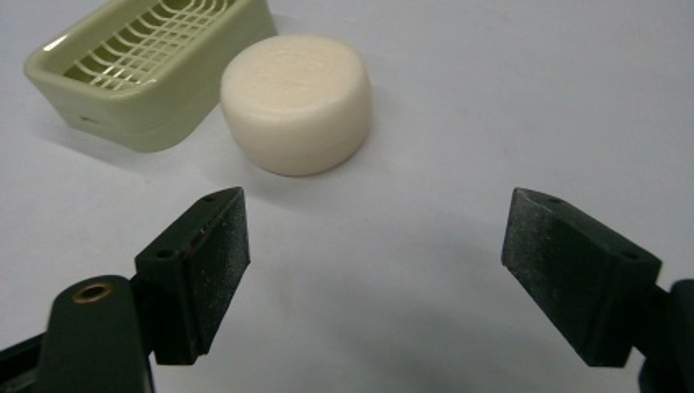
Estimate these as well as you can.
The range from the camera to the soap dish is 19.7 centimetres.
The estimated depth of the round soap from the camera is 14.6 centimetres.
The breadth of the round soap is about 6.2 centimetres.
